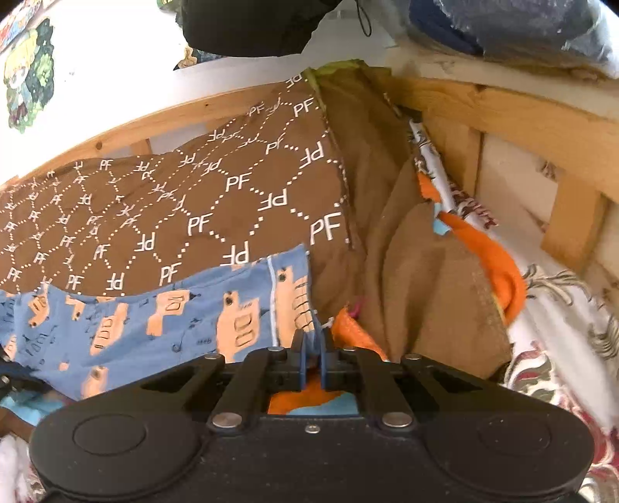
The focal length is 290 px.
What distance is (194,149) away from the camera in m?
0.488

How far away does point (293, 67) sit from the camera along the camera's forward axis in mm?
528

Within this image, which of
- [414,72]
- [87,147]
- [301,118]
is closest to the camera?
[301,118]

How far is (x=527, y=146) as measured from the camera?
202 mm

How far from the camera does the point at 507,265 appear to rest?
5.28 inches

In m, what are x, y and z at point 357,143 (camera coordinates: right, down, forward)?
(0.050, -0.143, 0.311)

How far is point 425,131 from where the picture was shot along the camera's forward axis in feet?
1.195

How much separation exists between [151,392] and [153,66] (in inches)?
28.41

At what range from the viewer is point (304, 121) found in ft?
1.137

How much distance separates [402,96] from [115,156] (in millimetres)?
619

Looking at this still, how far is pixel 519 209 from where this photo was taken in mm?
259

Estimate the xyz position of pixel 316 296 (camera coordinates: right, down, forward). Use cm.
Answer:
(0.2, 2.3, 23.0)

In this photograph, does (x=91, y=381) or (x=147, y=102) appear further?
(x=147, y=102)

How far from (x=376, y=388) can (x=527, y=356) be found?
91 millimetres

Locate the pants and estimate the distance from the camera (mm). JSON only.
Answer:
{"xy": [154, 321], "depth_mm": 260}

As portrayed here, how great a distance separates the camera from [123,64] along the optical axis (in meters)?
0.442

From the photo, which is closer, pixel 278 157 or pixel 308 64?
pixel 278 157

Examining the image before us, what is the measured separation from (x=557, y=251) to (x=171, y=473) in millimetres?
282
